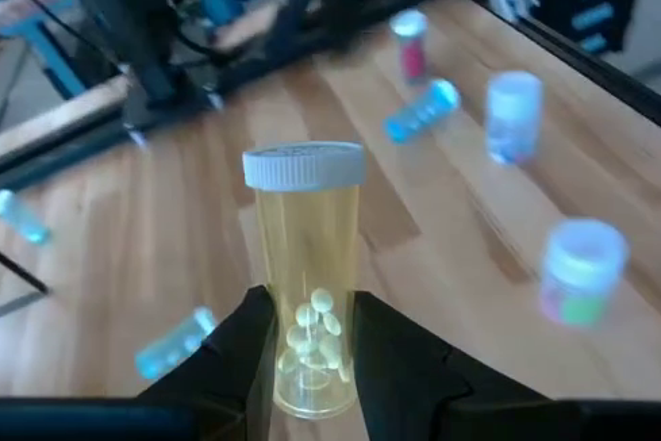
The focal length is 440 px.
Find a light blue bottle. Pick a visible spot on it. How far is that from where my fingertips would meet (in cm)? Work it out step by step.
Where the fingertips would meet: pixel (320, 312), depth ≈ 11.0 cm
Light blue bottle: pixel (437, 103), depth ≈ 38.2 cm
Forward = object depth - fingertip depth = 38.2 - 11.0 = 27.2 cm
Right of the fingertips ≈ 12.8 cm
Down from the fingertips ≈ -13.5 cm
Straight-line distance = √(forward² + right² + down²) = √(27.2² + 12.8² + (-13.5)²) = 33.0 cm
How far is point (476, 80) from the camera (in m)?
0.402
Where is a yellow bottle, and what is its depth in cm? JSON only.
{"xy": [306, 176], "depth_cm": 9.7}
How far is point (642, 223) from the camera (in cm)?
27.1
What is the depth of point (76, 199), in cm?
51.1
